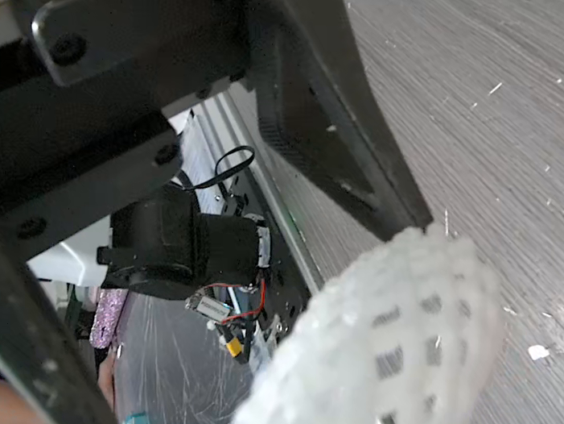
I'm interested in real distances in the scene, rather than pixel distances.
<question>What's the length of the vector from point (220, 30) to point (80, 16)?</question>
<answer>about 1.4 in</answer>
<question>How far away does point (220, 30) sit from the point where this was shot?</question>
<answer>about 5.7 in</answer>
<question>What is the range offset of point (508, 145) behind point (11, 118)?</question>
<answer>about 6.1 in</answer>
